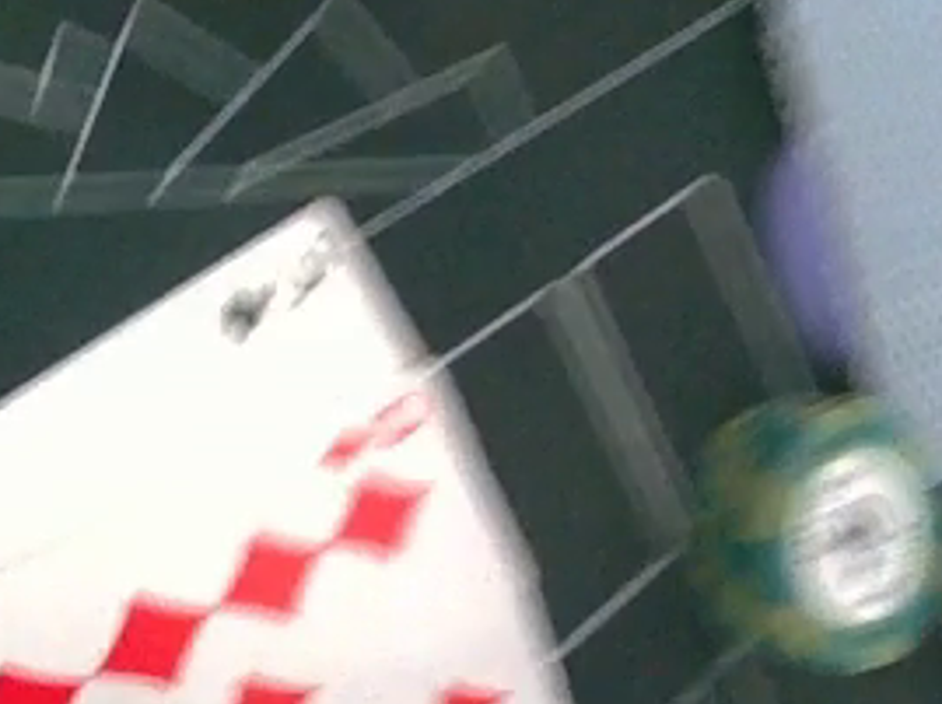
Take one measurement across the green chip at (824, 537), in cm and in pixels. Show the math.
Real size ≈ 4.0 cm
Edges: (824, 397), (824, 674)
Apparent size = 674 - 397 = 277 px
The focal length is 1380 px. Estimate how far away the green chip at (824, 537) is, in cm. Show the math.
Distance from the camera = focal length · real size / apparent size = 1380 · 4.0 / 277 = 19.9 cm
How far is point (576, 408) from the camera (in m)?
0.20
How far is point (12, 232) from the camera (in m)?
0.16
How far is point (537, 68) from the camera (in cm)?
19.7
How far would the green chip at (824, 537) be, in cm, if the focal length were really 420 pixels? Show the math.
Distance from the camera = focal length · real size / apparent size = 420 · 4.0 / 277 = 6.1 cm
